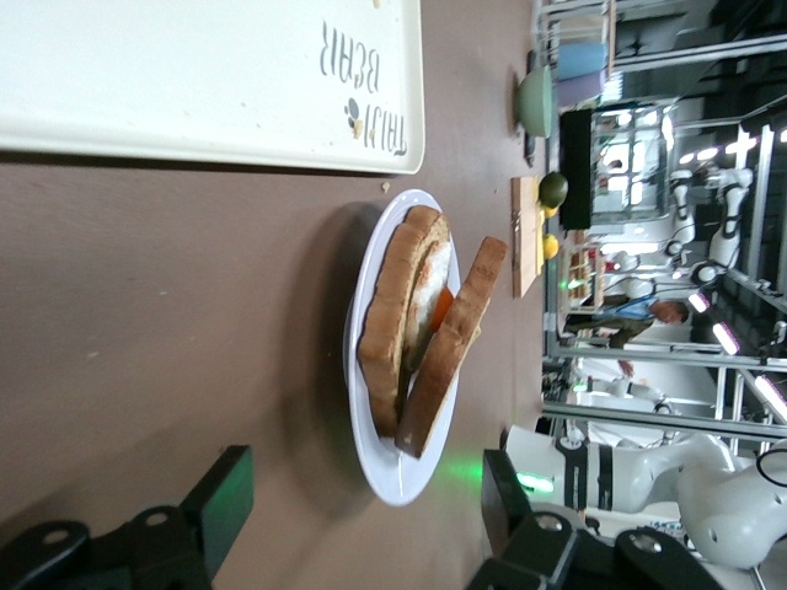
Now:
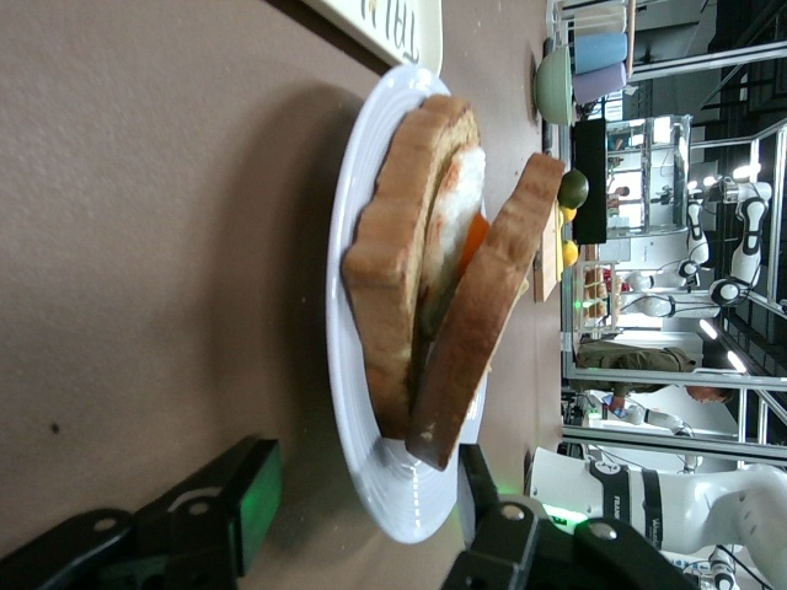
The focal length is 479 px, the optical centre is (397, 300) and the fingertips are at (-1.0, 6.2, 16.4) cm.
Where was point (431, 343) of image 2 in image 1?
[411, 375]
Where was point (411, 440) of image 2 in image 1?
[397, 440]
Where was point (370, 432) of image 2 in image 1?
[372, 437]
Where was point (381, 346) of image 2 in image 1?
[379, 389]
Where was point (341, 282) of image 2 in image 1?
[356, 359]
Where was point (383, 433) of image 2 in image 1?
[379, 435]
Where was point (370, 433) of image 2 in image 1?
[372, 438]
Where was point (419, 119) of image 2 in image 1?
[404, 235]
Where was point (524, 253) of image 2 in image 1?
[468, 330]
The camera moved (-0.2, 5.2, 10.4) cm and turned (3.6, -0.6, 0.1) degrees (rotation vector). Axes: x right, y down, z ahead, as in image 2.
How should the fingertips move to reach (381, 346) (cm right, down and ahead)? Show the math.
In image 1: (379, 389)
Lens distortion: small
Without the rotation = (379, 389) rotated by (-3.6, 0.6, -0.1) degrees = (384, 421)
Parallax in y = 421 - 346 = 75 px
Pixels from centre = 421 - 300 = 121 px
Depth = (focal length * move down - pixels from centre * move ahead) / parallax = (479 * 5.2 - 121 * 10.4) / 75 = (2490.8 - 1258.4) / 75 = 1232.4 / 75 = 16.4 cm
Right of the camera = (x - centre x) * depth / focal length = (381 - 397) * 16.4 / 479 = -0.5 cm
Down from the camera = (y - centre y) * depth / focal length = (346 - 300) * 16.4 / 479 = 1.6 cm
From the fingertips = (right, down, depth) - fingertips = (-0.5, 1.6, 16.4) - (-1.0, 6.2, 16.4) = (0.5, -4.6, 0.0) cm
Would the fingertips close on that exact spot? no
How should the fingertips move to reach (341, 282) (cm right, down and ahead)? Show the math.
In image 1: (356, 359)
Lens distortion: small
Without the rotation = (356, 359) rotated by (-3.6, 0.6, -0.1) degrees = (361, 390)
Parallax in y = 390 - 282 = 108 px
Pixels from centre = 390 - 300 = 90 px
Depth = (focal length * move down - pixels from centre * move ahead) / parallax = (479 * 5.2 - 90 * 10.4) / 108 = (2490.8 - 936) / 108 = 1554.8 / 108 = 14.4 cm
Right of the camera = (x - centre x) * depth / focal length = (341 - 397) * 14.4 / 479 = -1.7 cm
Down from the camera = (y - centre y) * depth / focal length = (282 - 300) * 14.4 / 479 = -0.5 cm
From the fingertips = (right, down, depth) - fingertips = (-1.7, -0.5, 14.4) - (-1.0, 6.2, 16.4) = (-0.7, -6.7, -2.0) cm
Would the fingertips close on that exact spot? no
